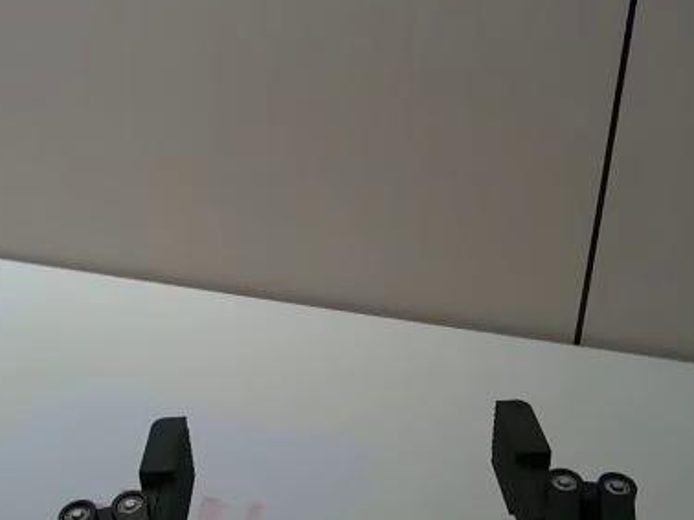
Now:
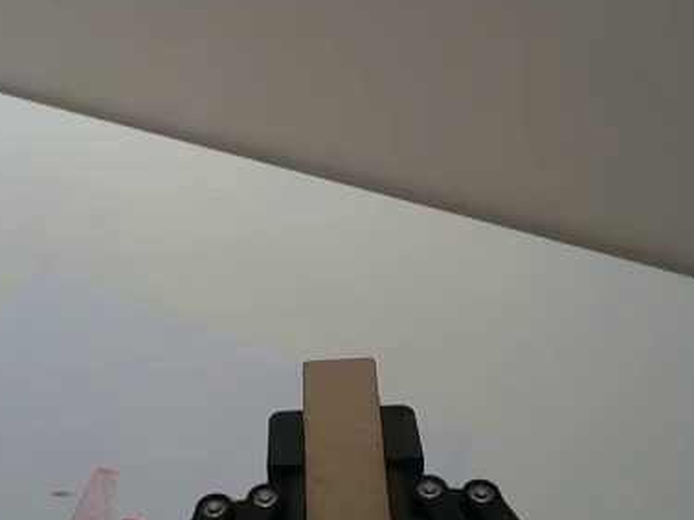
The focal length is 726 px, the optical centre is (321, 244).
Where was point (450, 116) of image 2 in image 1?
[350, 243]
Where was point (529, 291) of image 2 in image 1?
[417, 359]
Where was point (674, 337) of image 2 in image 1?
[520, 378]
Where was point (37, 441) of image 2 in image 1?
[78, 480]
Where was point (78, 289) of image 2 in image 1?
[93, 387]
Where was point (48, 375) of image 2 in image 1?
[80, 441]
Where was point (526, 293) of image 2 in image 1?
[414, 360]
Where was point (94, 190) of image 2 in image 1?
[97, 321]
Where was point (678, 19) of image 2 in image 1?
[485, 164]
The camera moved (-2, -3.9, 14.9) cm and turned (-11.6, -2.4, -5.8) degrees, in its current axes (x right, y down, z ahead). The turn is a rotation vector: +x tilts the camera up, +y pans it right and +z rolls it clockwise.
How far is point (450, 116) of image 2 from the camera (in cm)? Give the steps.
Match in image 1: (350, 243)
Lens distortion: small
Without the rotation = (350, 243) rotated by (11.6, 2.4, 5.8) degrees = (389, 99)
Shift in x = 389 − 450 = -61 px
Pixels from centre = 389 − 321 = 68 px
Depth = (focal length × move right − pixels from centre × move ahead) / shift = (726 × (-2) − 68 × 14.9) / (-61) = (-1452 − 1013.2) / (-61) = -2465.2 / (-61) = 40.4 cm
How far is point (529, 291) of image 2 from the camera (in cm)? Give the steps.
Match in image 1: (417, 359)
Lens distortion: small
Without the rotation = (417, 359) rotated by (11.6, 2.4, 5.8) degrees = (442, 222)
Shift in x = 442 − 529 = -87 px
Pixels from centre = 442 − 321 = 121 px
Depth = (focal length × move right − pixels from centre × move ahead) / shift = (726 × (-2) − 121 × 14.9) / (-87) = (-1452 − 1802.9) / (-87) = -3254.9 / (-87) = 37.4 cm
